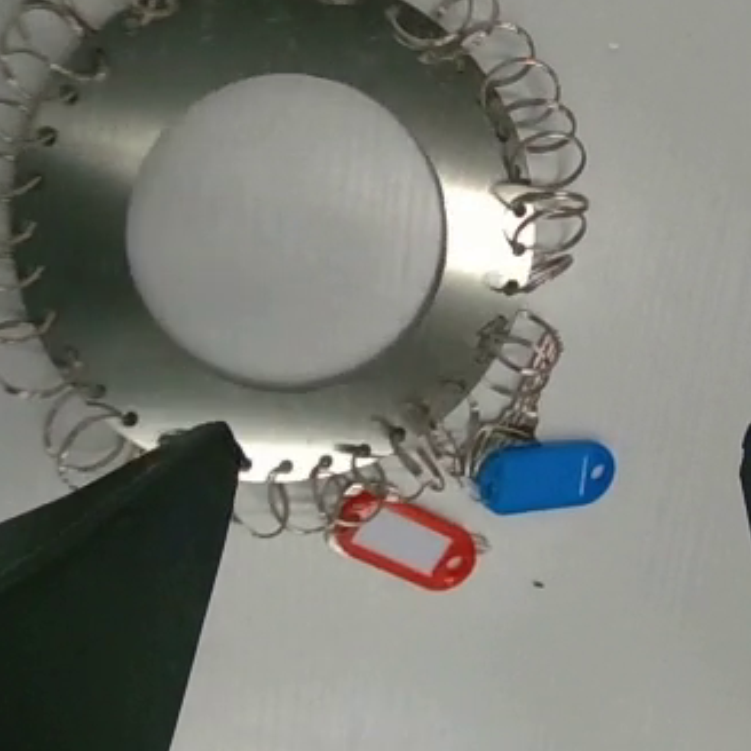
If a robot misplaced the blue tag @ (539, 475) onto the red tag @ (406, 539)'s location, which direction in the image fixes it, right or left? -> right
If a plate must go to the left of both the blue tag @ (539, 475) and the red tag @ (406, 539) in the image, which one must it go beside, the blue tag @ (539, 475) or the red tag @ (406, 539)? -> the red tag
